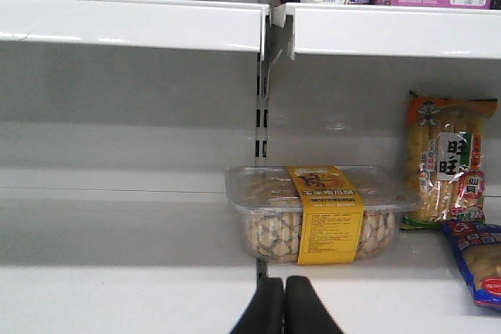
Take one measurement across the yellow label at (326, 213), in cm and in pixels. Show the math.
True span ≈ 7.3 cm
Edge pixels: (303, 216), (363, 209)
Span in pixels = √((363 − 303)² + (216 − 209)²) = 60 px
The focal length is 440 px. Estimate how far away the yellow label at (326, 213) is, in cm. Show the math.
Depth = focal length × true span ÷ span in pixels = 440 × 7.3 ÷ 60 = 53.5 cm
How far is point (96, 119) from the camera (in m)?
0.669
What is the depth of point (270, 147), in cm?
70.2
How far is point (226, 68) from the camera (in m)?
0.650
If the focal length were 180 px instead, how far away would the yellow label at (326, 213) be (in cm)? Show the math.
Depth = focal length × true span ÷ span in pixels = 180 × 7.3 ÷ 60 = 21.9 cm
